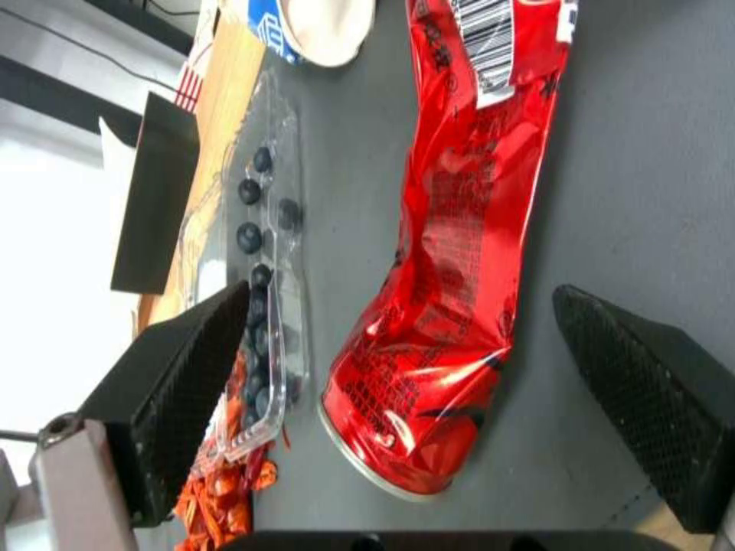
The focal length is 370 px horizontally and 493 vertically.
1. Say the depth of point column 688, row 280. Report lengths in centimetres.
9.8cm, roughly.
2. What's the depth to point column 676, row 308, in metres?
It's 0.099m away.
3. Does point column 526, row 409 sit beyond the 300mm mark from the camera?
No.
